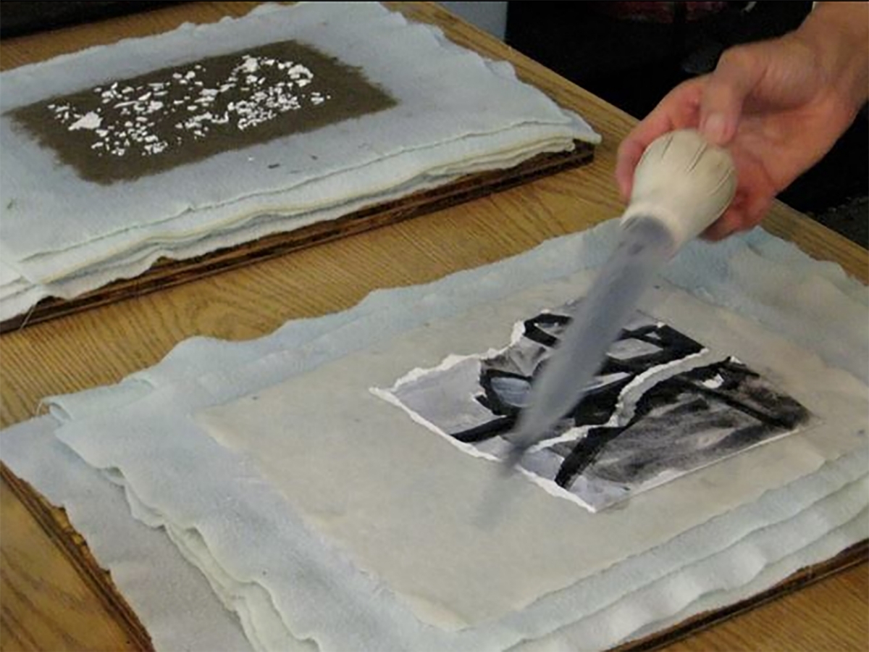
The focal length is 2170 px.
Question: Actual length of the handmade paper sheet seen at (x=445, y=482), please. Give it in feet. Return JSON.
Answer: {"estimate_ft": 1.2}

